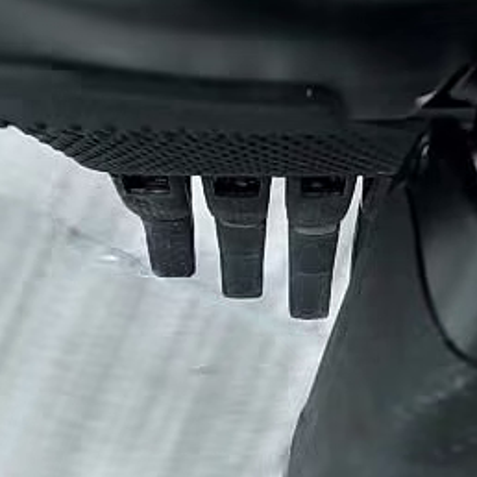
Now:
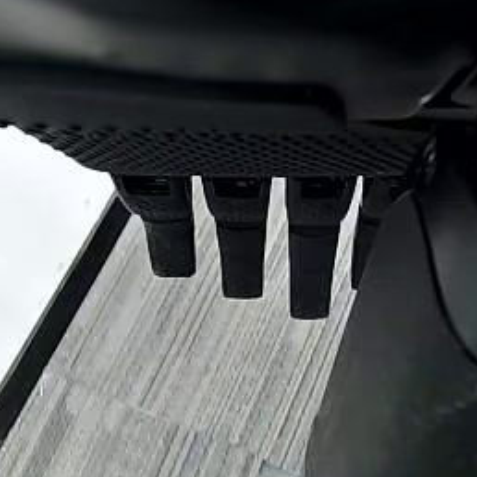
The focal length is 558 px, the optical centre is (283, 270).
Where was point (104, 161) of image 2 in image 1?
on the gripper
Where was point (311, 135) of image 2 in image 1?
on the gripper
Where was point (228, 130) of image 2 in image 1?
on the gripper
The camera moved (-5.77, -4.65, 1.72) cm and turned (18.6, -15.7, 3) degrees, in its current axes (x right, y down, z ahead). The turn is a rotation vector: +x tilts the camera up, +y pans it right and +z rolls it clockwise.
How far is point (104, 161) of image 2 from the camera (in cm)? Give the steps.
In image 1: it moves with the camera, so can't triangulate
Depth by eye ~ 8.5 cm
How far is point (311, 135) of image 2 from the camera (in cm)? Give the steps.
In image 1: it moves with the camera, so can't triangulate
Depth by eye ~ 6.9 cm
